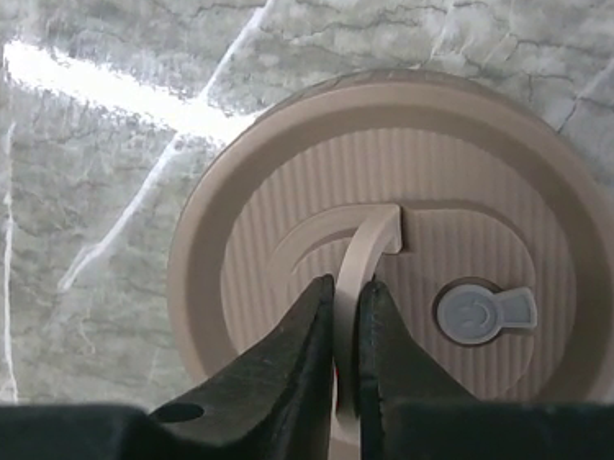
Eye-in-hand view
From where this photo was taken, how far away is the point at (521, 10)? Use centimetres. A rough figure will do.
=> Approximately 15 centimetres.
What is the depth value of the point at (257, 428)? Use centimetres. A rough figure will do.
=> Approximately 7 centimetres.
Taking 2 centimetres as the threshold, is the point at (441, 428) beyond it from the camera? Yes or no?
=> Yes.
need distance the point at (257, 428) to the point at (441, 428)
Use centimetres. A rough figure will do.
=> Approximately 4 centimetres.
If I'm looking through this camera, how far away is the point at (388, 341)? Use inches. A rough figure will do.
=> Approximately 4 inches.
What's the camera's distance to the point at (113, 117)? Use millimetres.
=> Approximately 174 millimetres.
